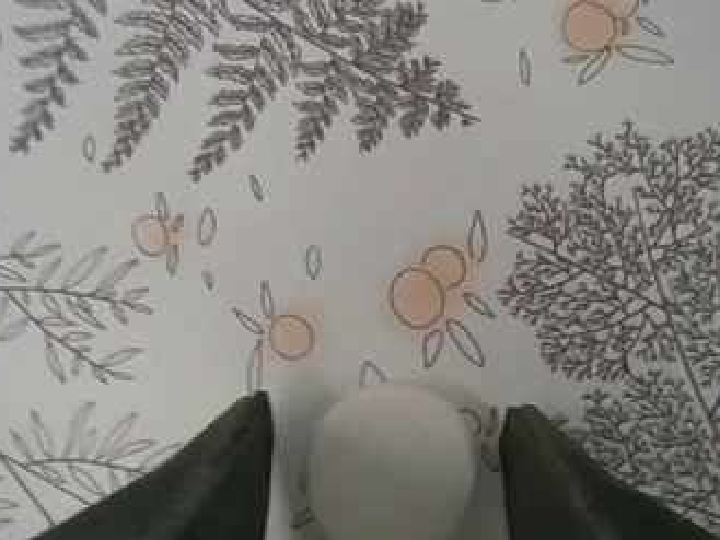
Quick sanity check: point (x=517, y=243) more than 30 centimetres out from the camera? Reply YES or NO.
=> NO.
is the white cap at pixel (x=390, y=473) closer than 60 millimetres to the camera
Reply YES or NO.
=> NO.
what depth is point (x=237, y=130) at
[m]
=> 0.168 metres.
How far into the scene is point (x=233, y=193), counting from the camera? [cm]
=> 16.6 centimetres.
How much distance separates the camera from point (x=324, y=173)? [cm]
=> 16.4 centimetres.
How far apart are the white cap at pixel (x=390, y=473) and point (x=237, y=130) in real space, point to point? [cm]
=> 7.3 centimetres.
